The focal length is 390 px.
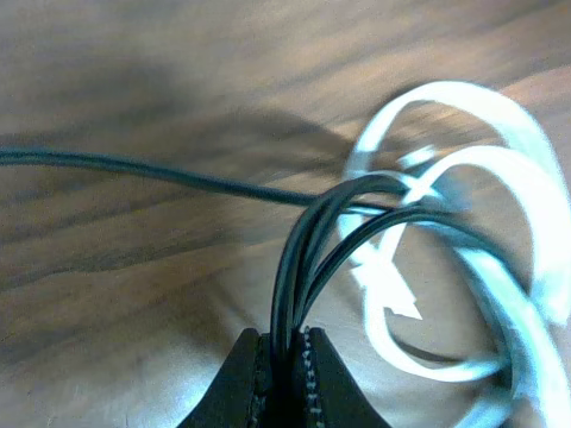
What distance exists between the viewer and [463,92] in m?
0.160

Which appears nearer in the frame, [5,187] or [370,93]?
[5,187]

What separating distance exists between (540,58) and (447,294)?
0.378 feet

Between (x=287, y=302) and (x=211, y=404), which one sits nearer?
(x=211, y=404)

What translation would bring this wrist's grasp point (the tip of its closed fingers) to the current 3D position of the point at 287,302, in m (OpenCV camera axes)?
(0.002, -0.012, 0.002)

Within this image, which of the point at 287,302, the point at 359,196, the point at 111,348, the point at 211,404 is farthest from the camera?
the point at 359,196

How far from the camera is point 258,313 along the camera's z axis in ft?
0.429

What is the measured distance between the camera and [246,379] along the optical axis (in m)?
0.068

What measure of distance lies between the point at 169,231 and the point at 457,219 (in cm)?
10.7

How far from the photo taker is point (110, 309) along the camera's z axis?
120mm

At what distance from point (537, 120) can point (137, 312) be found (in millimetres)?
178

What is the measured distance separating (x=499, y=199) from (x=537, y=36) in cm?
7.9

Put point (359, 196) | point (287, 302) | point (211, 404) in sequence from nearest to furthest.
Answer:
point (211, 404), point (287, 302), point (359, 196)

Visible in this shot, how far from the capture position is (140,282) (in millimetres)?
123

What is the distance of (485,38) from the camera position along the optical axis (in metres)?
0.165

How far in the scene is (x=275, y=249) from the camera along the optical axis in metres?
0.135

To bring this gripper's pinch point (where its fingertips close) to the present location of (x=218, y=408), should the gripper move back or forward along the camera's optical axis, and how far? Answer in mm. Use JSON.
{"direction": "back", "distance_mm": 36}

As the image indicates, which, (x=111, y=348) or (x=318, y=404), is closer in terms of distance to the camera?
(x=318, y=404)

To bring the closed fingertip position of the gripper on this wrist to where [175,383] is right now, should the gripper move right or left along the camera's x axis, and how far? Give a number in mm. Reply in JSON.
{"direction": "left", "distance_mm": 34}

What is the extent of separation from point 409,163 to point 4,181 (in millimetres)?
138

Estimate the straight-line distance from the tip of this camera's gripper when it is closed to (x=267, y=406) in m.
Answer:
0.018

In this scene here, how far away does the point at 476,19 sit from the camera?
16.5 cm

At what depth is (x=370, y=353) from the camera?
0.453 feet

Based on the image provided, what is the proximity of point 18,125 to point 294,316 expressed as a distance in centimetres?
10.3

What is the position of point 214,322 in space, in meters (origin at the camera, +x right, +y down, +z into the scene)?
(-0.023, 0.036, 0.127)

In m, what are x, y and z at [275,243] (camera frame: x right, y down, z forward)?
(-0.004, 0.010, 0.135)

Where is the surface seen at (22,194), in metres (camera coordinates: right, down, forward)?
(-0.081, -0.006, 0.117)
